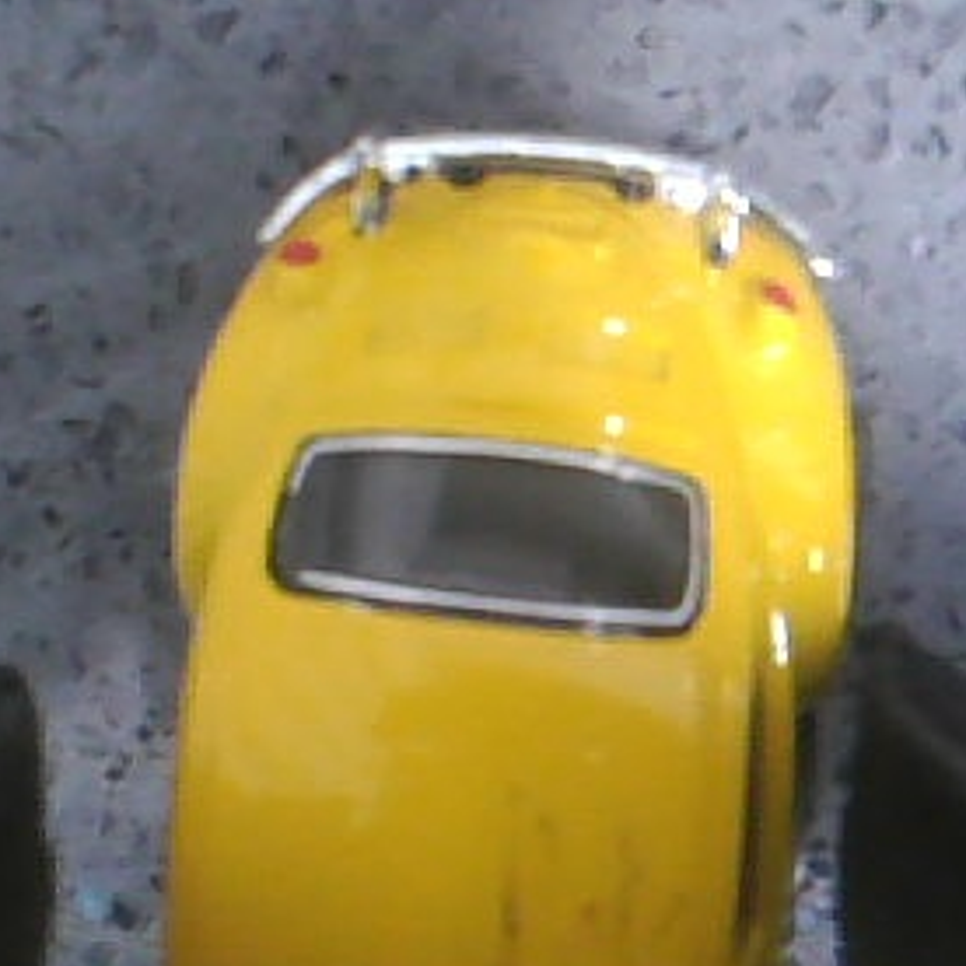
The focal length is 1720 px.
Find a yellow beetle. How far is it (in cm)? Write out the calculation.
Location: (516, 481)
Opposite edges: (186, 700), (797, 738)
Size in the image = √((797 − 186)² + (738 − 700)²) = 612 px
Actual size ≈ 3.6 cm
Depth = focal length × actual size ÷ size in the image = 1720 × 3.6 ÷ 612 = 10.1 cm
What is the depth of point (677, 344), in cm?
10.8
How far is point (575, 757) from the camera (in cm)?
9.7
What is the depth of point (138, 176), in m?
0.134
